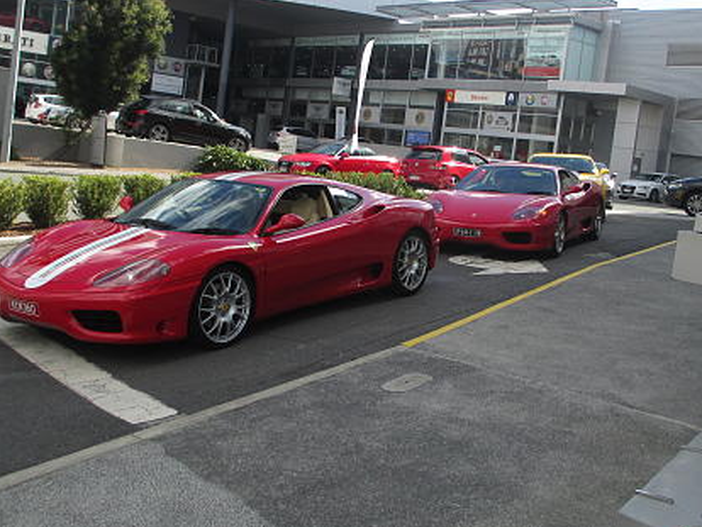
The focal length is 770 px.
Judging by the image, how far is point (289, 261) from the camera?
6620mm

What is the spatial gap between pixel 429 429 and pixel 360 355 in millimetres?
1629

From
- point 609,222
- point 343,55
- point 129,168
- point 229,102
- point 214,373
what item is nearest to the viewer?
point 214,373

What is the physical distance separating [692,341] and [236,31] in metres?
56.6

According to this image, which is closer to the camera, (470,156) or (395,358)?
(395,358)

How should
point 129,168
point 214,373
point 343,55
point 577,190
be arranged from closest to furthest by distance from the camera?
point 214,373 → point 577,190 → point 129,168 → point 343,55

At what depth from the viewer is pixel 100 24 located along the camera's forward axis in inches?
833

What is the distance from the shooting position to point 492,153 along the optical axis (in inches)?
1594

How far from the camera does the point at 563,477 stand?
3.96 metres

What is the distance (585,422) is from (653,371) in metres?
1.43

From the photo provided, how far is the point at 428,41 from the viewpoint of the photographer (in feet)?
149

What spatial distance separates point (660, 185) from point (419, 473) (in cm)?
3175

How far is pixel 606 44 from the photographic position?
142ft

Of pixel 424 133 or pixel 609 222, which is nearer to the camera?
pixel 609 222

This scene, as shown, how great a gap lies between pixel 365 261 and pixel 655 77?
39561 millimetres

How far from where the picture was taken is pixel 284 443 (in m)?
4.32

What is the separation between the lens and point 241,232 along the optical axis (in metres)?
6.37

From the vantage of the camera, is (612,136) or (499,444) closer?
(499,444)

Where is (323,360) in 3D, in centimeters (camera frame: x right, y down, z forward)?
(-21, 73, 595)

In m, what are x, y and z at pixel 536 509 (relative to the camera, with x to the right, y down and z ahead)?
(0.86, 1.13, 3.62)

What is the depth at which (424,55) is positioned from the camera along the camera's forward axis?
45584 mm

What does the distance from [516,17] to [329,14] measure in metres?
13.8

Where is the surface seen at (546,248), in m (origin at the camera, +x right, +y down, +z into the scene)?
(2.76, -0.22, 10.78)
